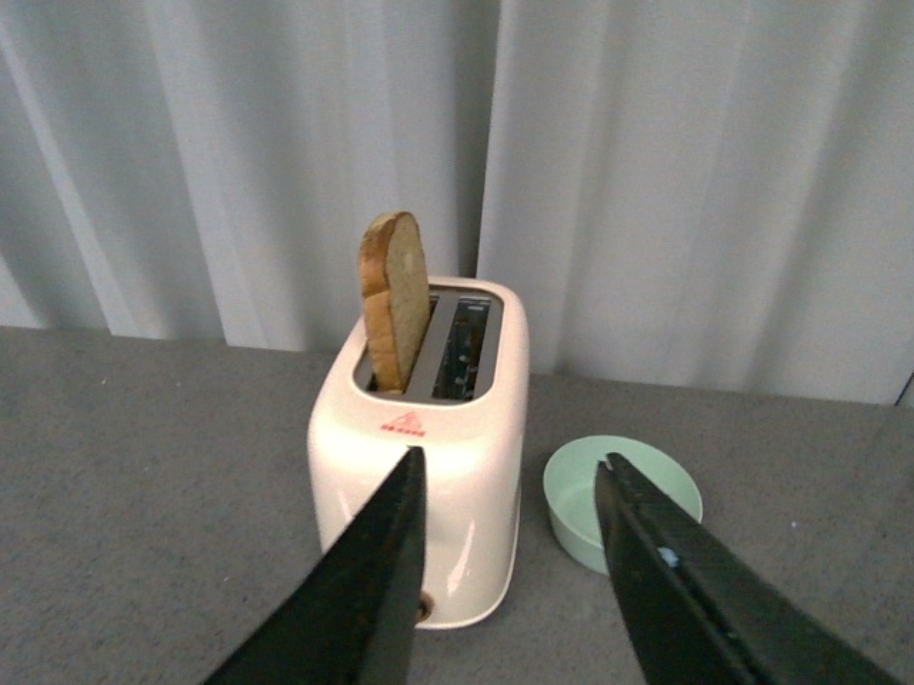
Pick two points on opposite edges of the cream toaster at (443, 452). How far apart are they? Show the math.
True size ~ 12.1 cm
Endpoints: (308, 443), (521, 458)
Size in the image = sqrt((521 - 308)**2 + (458 - 443)**2) = 214 px
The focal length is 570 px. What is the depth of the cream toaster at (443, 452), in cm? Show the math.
Distance from the camera = focal length * true size / size in the image = 570 * 12.1 / 214 = 32.2 cm
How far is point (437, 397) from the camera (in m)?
0.36
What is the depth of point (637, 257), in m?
0.56
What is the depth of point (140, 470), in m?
0.51
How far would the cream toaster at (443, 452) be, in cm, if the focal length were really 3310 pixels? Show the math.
Distance from the camera = focal length * true size / size in the image = 3310 * 12.1 / 214 = 187.2 cm
